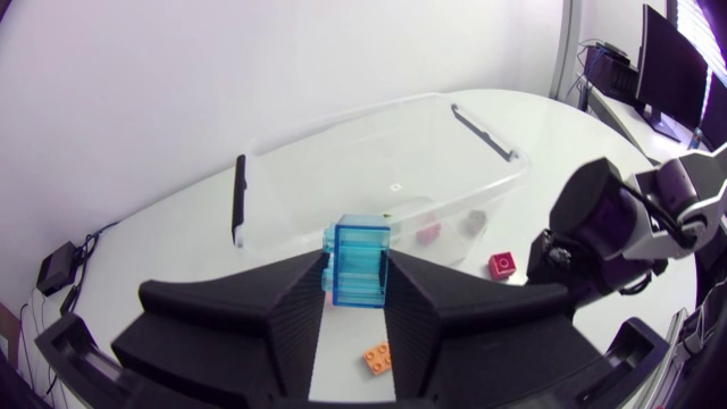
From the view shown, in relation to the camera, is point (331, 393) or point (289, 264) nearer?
point (289, 264)

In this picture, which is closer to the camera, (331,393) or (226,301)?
(226,301)

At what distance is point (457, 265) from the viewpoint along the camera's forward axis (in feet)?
1.085

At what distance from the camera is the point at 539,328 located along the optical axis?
0.036 metres

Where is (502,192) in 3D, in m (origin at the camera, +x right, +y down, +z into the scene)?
(0.134, 0.007, 0.202)

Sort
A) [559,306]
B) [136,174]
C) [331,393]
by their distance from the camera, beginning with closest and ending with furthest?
[559,306] < [331,393] < [136,174]

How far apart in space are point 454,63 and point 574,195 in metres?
0.687

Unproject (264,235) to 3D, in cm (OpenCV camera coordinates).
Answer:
(-8.5, 4.9, 23.5)

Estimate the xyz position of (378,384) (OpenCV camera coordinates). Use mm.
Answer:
(30, 228, 229)

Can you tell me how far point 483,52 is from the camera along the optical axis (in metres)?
0.713

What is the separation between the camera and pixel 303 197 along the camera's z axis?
35.9 cm

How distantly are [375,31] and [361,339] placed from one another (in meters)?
0.616

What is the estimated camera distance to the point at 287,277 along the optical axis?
2.45 inches

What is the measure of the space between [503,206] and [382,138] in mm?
248

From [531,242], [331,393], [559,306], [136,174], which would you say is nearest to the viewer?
[559,306]

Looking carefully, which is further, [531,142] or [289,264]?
[531,142]

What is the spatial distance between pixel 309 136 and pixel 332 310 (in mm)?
225

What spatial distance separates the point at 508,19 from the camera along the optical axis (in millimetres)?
662

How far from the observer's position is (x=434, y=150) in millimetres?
377

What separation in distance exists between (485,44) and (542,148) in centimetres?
44.0

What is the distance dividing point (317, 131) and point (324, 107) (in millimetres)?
322

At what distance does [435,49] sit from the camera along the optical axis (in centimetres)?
63.5

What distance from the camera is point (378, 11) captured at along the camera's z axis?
1.661ft
